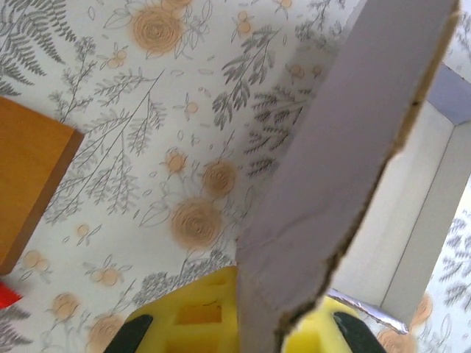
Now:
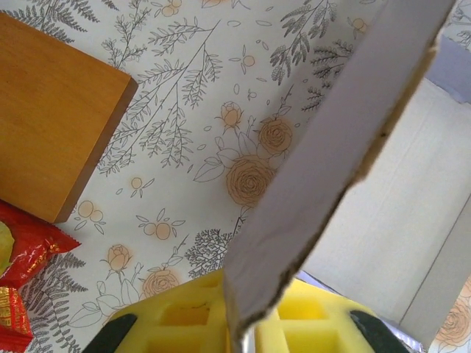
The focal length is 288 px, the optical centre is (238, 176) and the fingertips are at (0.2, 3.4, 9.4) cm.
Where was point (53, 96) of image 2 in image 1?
out of view
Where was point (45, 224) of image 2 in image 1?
out of view
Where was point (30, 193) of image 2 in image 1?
out of view
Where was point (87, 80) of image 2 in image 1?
[30, 134]
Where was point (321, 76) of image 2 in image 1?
[261, 119]
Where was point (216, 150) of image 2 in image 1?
[162, 195]
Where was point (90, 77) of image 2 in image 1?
[33, 131]
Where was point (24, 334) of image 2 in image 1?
out of view
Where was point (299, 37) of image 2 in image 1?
[239, 83]
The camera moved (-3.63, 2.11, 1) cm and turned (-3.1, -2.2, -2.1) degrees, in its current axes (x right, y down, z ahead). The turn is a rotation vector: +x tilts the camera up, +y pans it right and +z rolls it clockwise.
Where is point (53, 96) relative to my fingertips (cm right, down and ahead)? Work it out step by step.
In image 1: out of view, so can't triangulate
Depth ≈ 20.5 cm
Right of the camera ≈ -13.3 cm
Down from the camera ≈ -5.8 cm
Offset = (right, down, depth) - fingertips = (-13.3, -5.8, 20.5) - (0.2, 3.4, 9.4) = (-13.5, -9.2, 11.1) cm
Between the fingers? no
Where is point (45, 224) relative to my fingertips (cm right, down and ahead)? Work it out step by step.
In image 1: out of view, so can't triangulate
Depth ≈ 19.9 cm
Right of the camera ≈ -13.5 cm
Down from the camera ≈ 3.3 cm
Offset = (right, down, depth) - fingertips = (-13.5, 3.3, 19.9) - (0.2, 3.4, 9.4) = (-13.7, -0.1, 10.5) cm
Between the fingers? no
